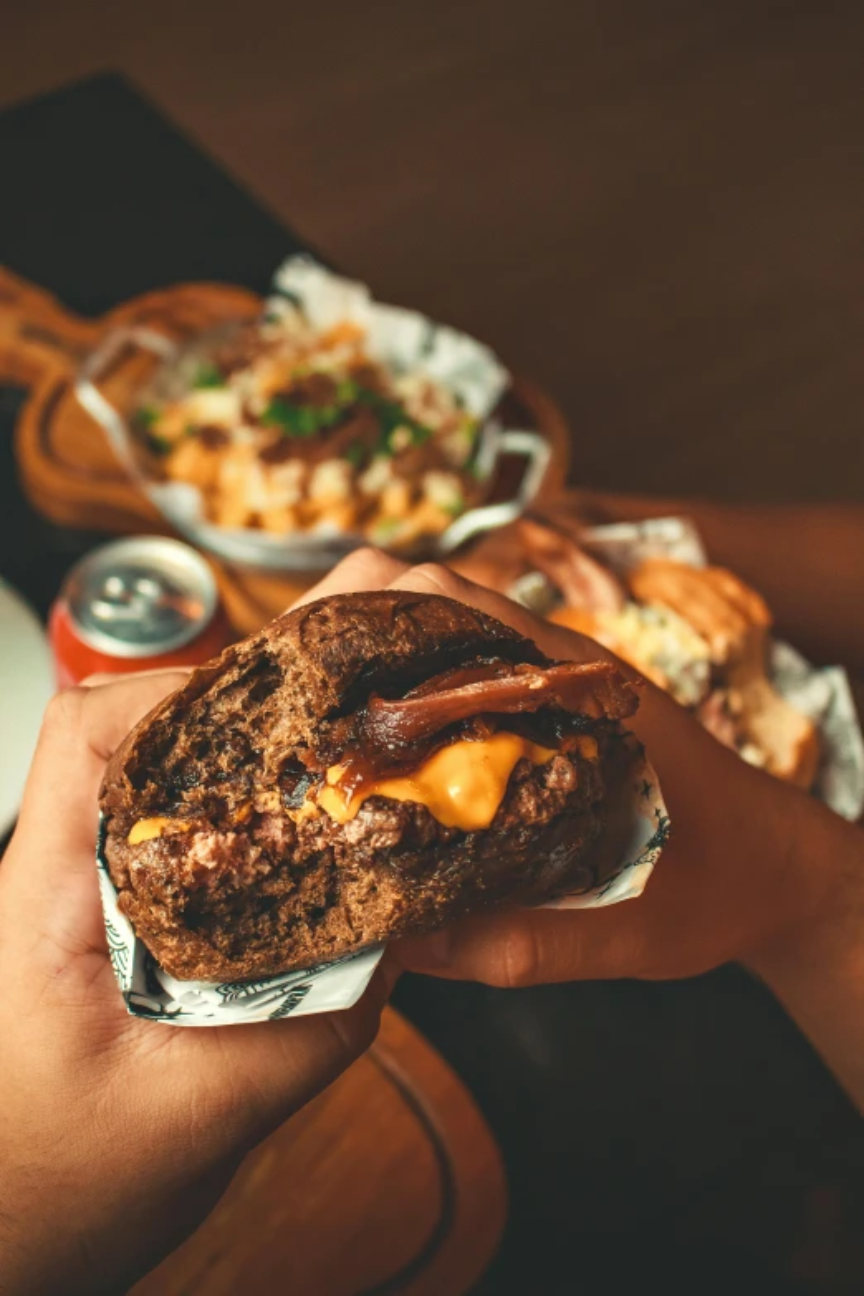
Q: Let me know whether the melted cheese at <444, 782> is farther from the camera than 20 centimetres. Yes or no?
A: Yes.
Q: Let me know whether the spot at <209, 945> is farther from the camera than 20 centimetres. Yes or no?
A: Yes.
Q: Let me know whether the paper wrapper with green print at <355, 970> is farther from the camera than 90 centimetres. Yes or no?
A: No.
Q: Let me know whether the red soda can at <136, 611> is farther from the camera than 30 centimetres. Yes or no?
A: Yes.
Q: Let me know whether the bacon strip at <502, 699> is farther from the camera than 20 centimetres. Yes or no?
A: Yes.
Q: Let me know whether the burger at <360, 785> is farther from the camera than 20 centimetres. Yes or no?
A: Yes.
